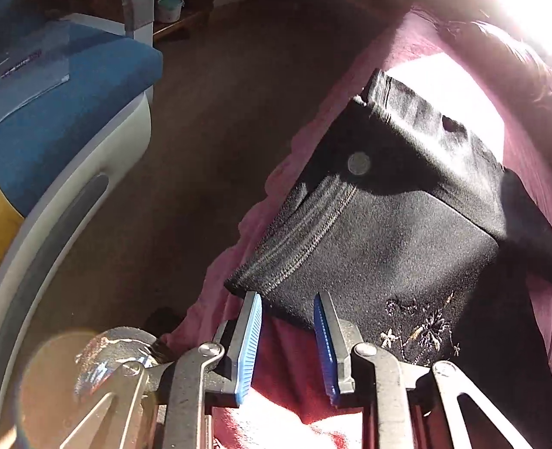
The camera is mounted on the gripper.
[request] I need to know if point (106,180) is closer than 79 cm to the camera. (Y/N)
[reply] Y
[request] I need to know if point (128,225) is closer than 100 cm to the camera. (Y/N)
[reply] Y
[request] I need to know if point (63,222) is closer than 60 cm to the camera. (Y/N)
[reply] Y
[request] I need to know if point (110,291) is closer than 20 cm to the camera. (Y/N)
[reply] N
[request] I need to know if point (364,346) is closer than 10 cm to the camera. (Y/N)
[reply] Y
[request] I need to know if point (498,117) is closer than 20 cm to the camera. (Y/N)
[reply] N
